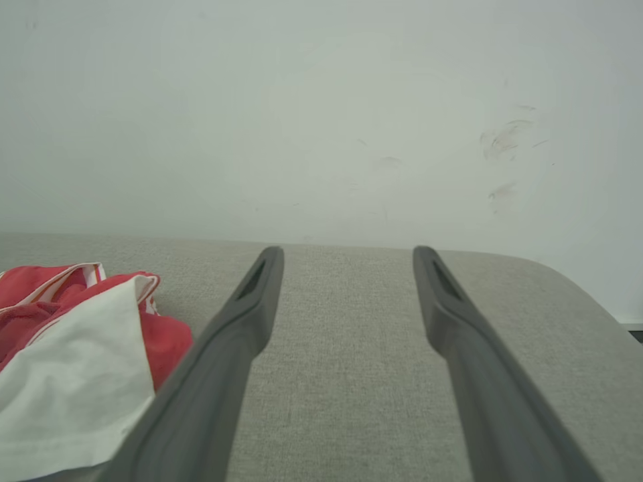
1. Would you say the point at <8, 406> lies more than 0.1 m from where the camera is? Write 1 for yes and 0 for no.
1
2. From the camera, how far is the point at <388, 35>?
0.459 m
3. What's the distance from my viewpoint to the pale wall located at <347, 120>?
0.518 m
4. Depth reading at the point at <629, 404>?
0.217 m
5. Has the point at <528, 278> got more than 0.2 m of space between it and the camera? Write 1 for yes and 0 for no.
1
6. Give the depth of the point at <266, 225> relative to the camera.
0.613 m
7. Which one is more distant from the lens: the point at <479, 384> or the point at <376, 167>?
the point at <376, 167>
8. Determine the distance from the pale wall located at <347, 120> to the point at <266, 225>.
0.237 m
